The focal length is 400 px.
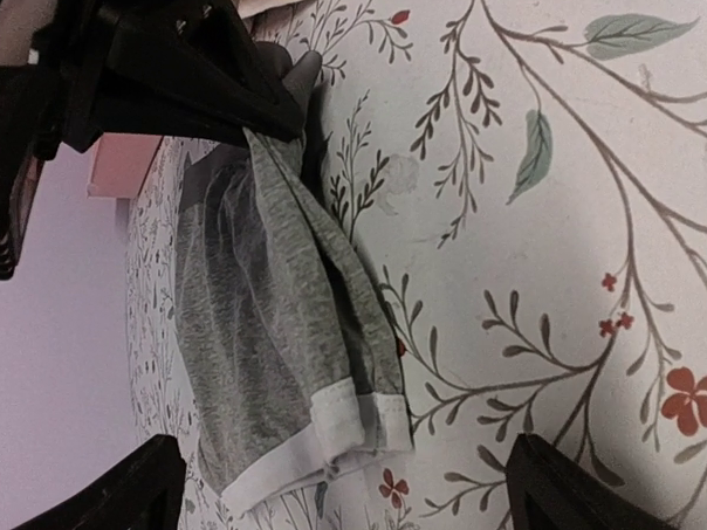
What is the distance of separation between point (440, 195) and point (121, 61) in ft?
0.377

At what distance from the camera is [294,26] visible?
0.215 metres

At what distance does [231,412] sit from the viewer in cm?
20.8

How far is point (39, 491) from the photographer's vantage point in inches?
14.63

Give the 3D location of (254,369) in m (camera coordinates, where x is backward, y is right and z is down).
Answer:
(-0.194, -0.050, 0.053)

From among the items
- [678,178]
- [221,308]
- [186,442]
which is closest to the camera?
[678,178]

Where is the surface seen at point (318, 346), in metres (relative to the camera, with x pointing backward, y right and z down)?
(-0.127, -0.011, 0.027)

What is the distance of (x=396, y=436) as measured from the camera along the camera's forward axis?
0.421 feet

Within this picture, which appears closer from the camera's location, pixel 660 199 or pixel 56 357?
pixel 660 199

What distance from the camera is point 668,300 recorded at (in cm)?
7.2

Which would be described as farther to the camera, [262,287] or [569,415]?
[262,287]

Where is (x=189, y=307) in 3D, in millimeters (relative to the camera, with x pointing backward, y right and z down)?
(-244, -107, 28)

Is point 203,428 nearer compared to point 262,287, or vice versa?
point 262,287

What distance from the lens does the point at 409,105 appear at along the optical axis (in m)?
0.139

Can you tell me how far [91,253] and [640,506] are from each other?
0.716 meters

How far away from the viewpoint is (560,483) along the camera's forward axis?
68mm

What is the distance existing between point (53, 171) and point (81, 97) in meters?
0.637

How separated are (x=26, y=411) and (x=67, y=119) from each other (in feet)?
1.732

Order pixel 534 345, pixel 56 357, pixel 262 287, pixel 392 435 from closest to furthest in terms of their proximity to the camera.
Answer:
pixel 534 345 < pixel 392 435 < pixel 262 287 < pixel 56 357

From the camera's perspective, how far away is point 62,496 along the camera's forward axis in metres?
0.392

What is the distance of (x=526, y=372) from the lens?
99 millimetres

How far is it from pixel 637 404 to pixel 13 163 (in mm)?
154

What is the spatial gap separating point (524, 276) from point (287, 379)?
11.7cm
